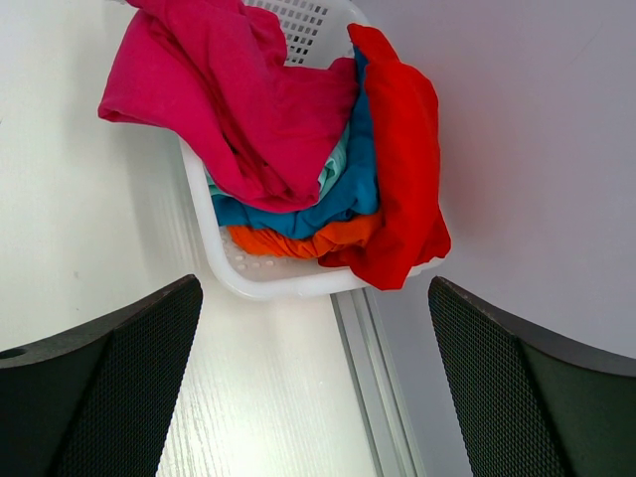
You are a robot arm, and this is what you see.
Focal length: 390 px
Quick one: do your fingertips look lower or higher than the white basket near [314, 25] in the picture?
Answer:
lower
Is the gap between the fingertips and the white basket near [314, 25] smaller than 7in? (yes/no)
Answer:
no
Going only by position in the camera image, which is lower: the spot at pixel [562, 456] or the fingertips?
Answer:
the spot at pixel [562, 456]
